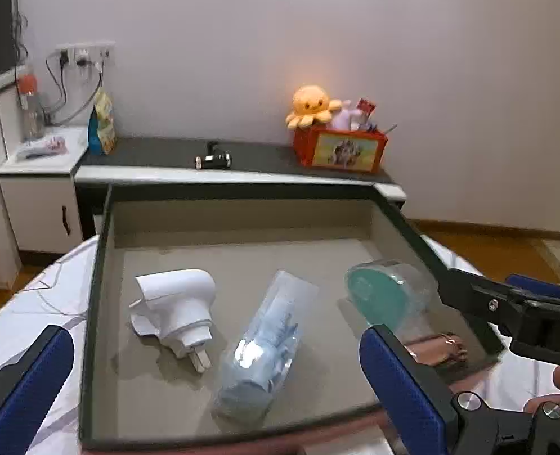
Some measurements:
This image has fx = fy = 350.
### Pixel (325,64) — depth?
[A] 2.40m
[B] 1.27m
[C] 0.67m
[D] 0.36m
[B] 1.27m

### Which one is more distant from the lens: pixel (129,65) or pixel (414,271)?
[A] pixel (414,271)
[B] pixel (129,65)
[B] pixel (129,65)

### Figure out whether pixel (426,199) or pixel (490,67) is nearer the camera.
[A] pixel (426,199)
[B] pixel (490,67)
[B] pixel (490,67)

